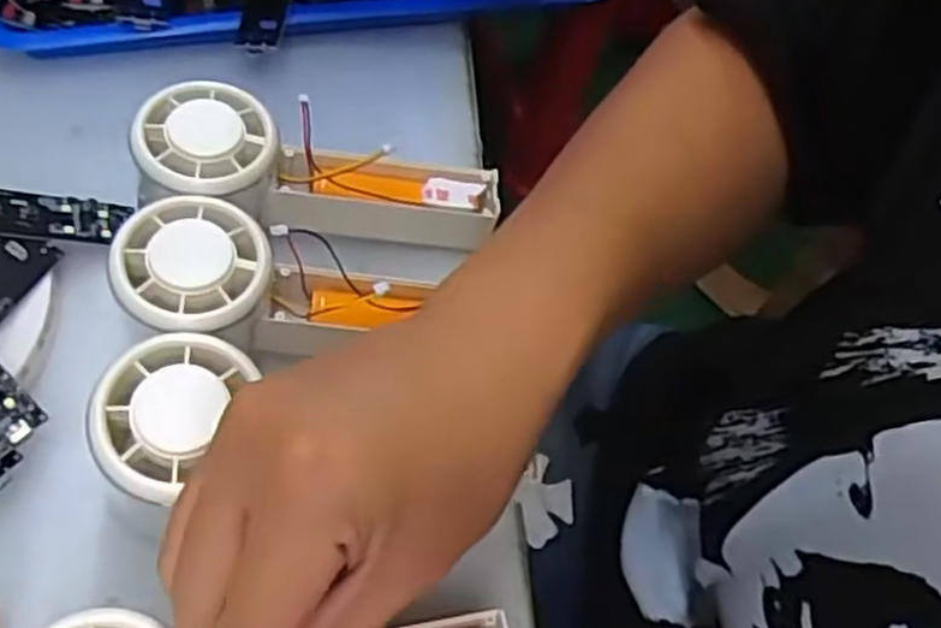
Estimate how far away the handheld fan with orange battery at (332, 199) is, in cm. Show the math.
Edges: (128, 136), (498, 195)
Physical size ≈ 15.6 cm
Size in pixels = sqrt((498 - 128)^2 + (195 - 136)^2) = 375 px
Focal length ≈ 900 px
Depth = focal length * physical size / size in pixels = 900 * 15.6 / 375 = 37.4 cm
